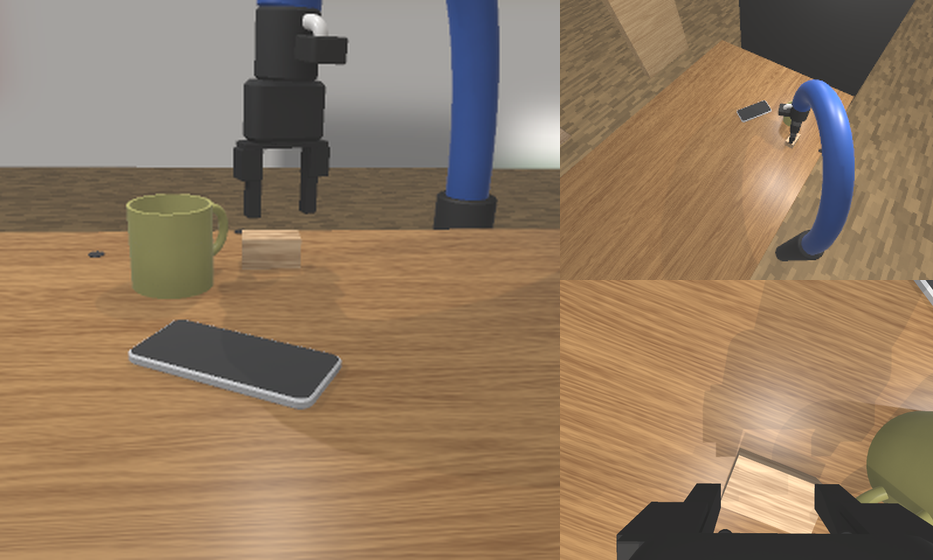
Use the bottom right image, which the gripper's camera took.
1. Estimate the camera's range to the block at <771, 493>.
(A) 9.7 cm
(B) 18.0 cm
B
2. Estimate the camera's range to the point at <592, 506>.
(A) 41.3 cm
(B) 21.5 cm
B
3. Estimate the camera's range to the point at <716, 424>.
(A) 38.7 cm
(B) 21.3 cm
B
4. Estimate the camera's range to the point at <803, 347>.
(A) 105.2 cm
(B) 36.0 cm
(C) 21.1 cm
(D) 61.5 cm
C
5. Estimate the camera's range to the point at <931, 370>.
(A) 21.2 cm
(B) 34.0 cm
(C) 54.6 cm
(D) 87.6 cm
A
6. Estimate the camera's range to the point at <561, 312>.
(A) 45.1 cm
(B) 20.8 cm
B
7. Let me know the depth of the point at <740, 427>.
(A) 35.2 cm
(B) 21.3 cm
B
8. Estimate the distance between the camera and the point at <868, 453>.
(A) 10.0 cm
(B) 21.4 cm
B
